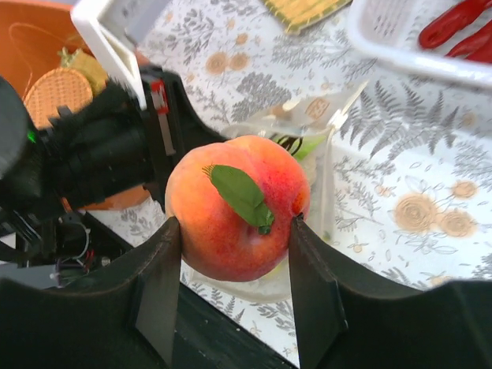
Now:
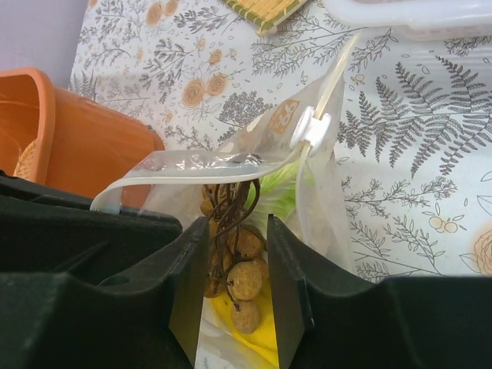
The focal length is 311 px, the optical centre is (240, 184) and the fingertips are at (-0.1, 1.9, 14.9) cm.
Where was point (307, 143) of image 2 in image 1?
[333, 127]
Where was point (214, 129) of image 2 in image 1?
[231, 97]
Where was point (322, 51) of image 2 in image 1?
[328, 58]
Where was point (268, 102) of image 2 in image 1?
[280, 86]
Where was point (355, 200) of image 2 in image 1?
[331, 168]
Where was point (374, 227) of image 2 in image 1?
[340, 187]
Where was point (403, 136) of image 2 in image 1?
[370, 130]
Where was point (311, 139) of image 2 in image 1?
[335, 125]
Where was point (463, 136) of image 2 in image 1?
[406, 138]
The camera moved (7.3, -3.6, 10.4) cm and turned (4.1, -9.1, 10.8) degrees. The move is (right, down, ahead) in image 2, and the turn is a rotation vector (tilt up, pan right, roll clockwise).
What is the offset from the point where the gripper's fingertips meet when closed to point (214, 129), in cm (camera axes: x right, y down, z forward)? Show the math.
In image 1: (231, 97)
Lens distortion: small
Corrected for the turn = (231, 97) rotated by (-4.1, 9.1, -10.8) degrees = (266, 119)
Parallax in x = 266 − 214 = 52 px
Pixels from centre = 266 − 240 = 26 px
Depth = (focal length × move right − pixels from centre × move ahead) ÷ parallax = (311 × 7.3 − 26 × 10.4) ÷ 52 = (2270.3 − 270.4) ÷ 52 = 1999.9 ÷ 52 = 38.5 cm
Right of the camera = (x − centre x) × depth ÷ focal length = (214 − 240) × 38.5 ÷ 311 = -3.2 cm
Down from the camera = (y − centre y) × depth ÷ focal length = (129 − 184) × 38.5 ÷ 311 = -6.8 cm
From the fingertips = (right, down, depth) − fingertips = (-3.2, -6.8, 38.5) − (-0.1, 1.9, 14.9) = (-3.1, -8.7, 23.6) cm
Would the fingertips close on that exact spot? no
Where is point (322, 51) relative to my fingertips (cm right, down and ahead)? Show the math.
In image 1: (328, 58)
Lens distortion: small
Corrected for the turn = (328, 58) rotated by (-4.1, 9.1, -10.8) degrees = (356, 58)
Parallax in x = 356 − 322 = 34 px
Pixels from centre = 356 − 240 = 116 px
Depth = (focal length × move right − pixels from centre × move ahead) ÷ parallax = (311 × 7.3 − 116 × 10.4) ÷ 34 = (2270.3 − 1206.4) ÷ 34 = 1063.9 ÷ 34 = 31.3 cm
Right of the camera ≈ 8.2 cm
Down from the camera ≈ -13.5 cm
From the fingertips = (right, down, depth) − fingertips = (8.2, -13.5, 31.3) − (-0.1, 1.9, 14.9) = (8.3, -15.4, 16.4) cm
Would the fingertips close on that exact spot? no
